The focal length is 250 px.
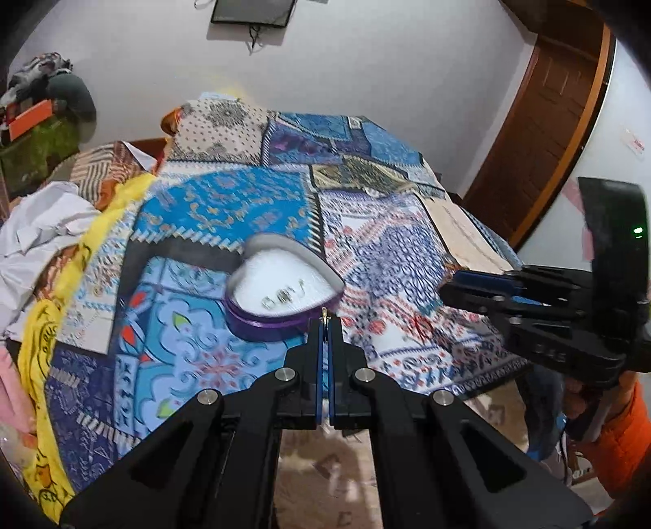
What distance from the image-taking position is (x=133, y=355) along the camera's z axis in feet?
0.464

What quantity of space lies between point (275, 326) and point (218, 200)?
18.3 centimetres

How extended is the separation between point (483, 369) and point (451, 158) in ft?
7.114

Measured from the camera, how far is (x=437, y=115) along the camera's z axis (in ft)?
4.874

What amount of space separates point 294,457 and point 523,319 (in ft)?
0.502

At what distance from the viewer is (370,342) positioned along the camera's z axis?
18.1cm

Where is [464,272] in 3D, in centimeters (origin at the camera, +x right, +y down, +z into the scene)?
(11.2, 0.8, 18.1)

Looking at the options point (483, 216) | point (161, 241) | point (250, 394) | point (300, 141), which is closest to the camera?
point (250, 394)

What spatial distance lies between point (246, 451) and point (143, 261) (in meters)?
0.225

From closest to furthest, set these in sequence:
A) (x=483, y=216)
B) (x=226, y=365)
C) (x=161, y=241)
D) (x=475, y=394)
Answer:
(x=475, y=394) → (x=226, y=365) → (x=161, y=241) → (x=483, y=216)

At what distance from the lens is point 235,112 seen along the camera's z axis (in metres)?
0.498

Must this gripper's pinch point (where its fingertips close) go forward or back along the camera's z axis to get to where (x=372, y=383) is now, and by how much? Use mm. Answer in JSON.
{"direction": "back", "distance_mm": 58}

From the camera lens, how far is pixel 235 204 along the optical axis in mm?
294

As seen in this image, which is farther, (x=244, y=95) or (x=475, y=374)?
(x=244, y=95)

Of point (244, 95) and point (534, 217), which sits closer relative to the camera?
point (534, 217)

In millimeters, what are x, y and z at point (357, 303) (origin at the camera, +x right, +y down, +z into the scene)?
(29, 39, 236)

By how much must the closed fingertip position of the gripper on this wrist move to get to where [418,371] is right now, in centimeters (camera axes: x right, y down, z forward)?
(6.4, 4.1, 2.3)

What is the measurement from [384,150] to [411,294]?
0.649 metres

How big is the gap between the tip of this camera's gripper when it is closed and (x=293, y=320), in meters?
0.056

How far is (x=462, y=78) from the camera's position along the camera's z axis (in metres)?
1.256

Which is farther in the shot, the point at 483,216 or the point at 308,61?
the point at 483,216

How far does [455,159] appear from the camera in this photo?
6.055 ft

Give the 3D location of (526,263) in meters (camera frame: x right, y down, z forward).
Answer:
(1.078, 0.008, 1.032)

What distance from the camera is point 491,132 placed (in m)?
1.657

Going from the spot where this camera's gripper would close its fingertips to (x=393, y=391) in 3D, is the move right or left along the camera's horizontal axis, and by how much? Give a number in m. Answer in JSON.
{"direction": "right", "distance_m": 0.021}

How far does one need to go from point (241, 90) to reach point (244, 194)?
1.215m

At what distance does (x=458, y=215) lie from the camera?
45.0 centimetres
